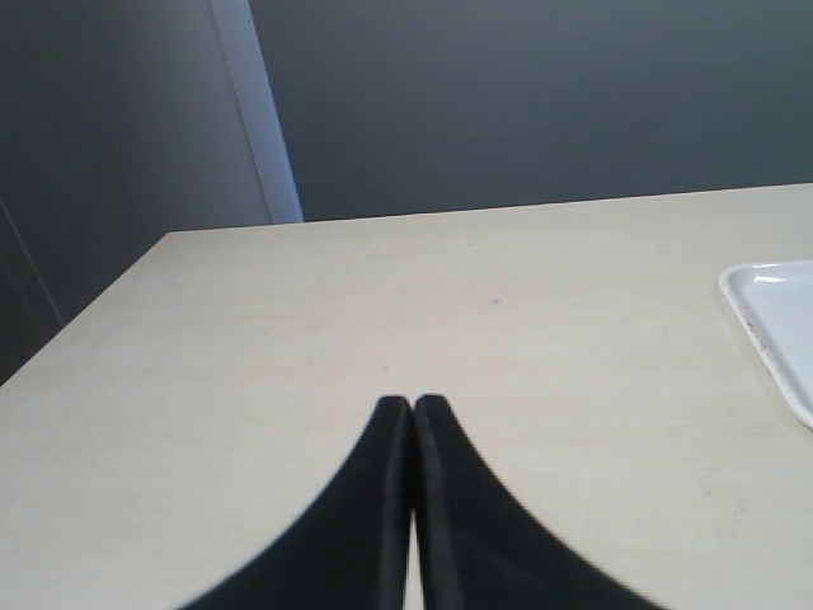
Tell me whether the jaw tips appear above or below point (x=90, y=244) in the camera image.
Below.
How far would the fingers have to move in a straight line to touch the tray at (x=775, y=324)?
Approx. 42 centimeters.
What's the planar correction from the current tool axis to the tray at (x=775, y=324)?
Right by 26 centimeters, down by 12 centimeters.
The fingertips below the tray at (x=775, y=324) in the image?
Yes.
